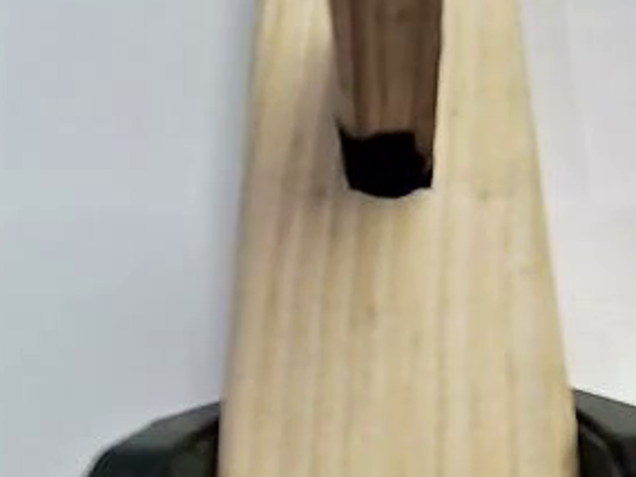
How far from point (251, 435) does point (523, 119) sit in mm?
58

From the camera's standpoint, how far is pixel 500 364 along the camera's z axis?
0.077 meters

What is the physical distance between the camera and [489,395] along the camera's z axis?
0.075 meters

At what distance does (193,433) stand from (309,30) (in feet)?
0.211

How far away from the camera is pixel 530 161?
0.094 metres

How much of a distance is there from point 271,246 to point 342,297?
1.2cm

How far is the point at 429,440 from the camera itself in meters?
0.072

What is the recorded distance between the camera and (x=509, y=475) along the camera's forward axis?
69 millimetres

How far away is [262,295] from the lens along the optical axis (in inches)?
3.31

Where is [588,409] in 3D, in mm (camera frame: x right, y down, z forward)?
(32, 20, 76)

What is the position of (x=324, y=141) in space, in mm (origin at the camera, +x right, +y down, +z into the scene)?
(1, -13, 97)

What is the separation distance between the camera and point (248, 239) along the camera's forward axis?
0.089 m

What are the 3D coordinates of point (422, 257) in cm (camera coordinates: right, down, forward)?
(1.3, 0.2, 8.6)

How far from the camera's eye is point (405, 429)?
2.88 inches

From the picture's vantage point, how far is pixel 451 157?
95mm
